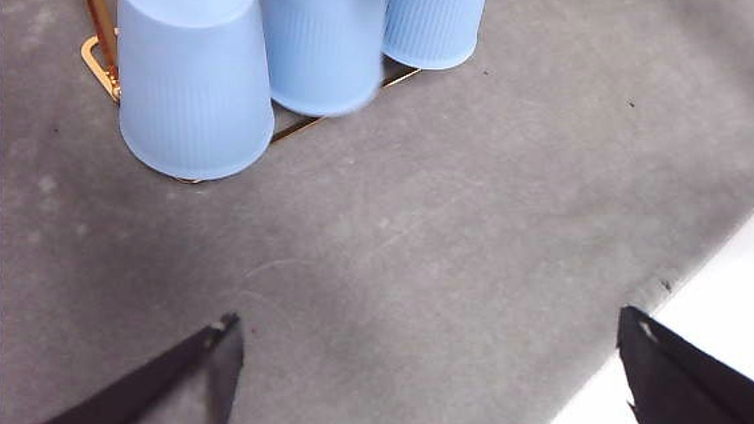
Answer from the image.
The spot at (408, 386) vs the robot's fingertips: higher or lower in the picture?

The spot at (408, 386) is lower in the picture.

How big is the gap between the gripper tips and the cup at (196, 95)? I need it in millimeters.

205 mm, roughly.

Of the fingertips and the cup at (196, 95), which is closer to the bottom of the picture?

The fingertips are nearer the bottom of the picture than the cup at (196, 95).

